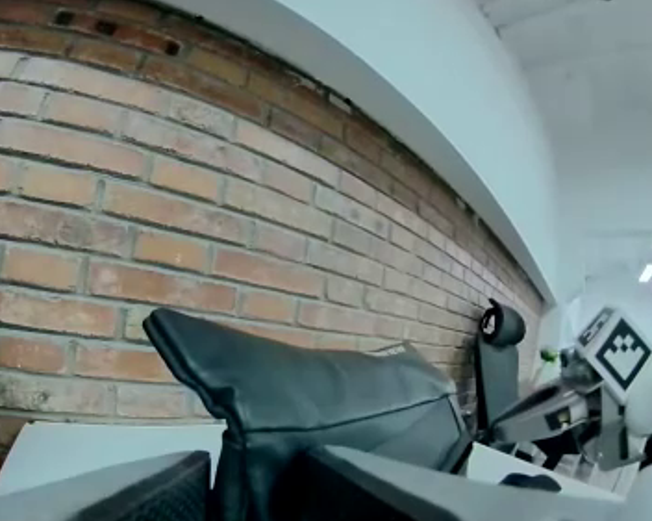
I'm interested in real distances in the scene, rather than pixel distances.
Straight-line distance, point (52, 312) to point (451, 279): 1047 mm.
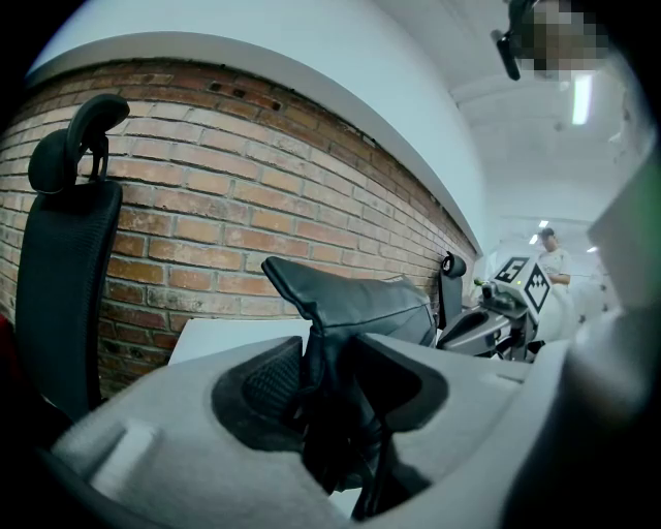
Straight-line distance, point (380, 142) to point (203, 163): 586 mm.
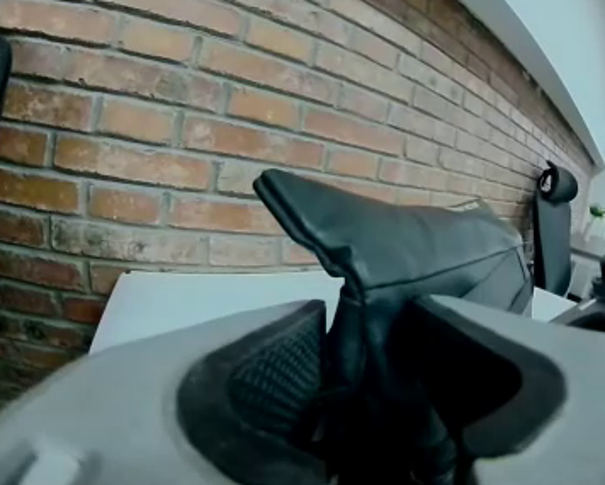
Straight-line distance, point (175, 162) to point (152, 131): 55 mm.
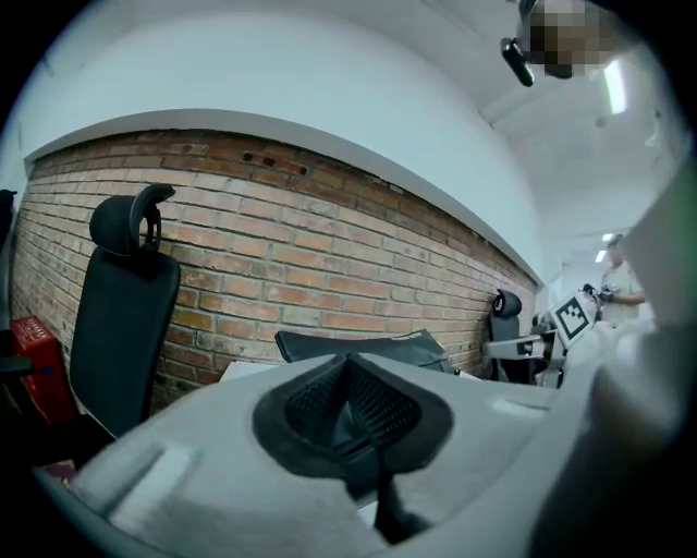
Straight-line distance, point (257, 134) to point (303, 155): 166 mm.
